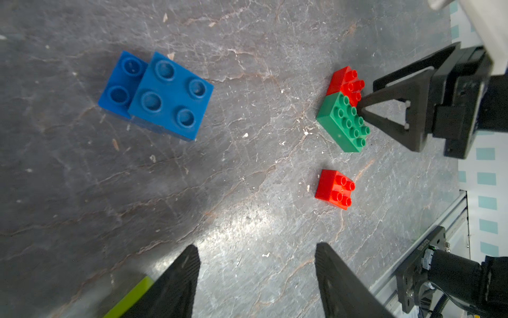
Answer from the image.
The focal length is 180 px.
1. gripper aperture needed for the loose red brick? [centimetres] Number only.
3.7
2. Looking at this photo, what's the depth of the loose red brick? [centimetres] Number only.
18.2
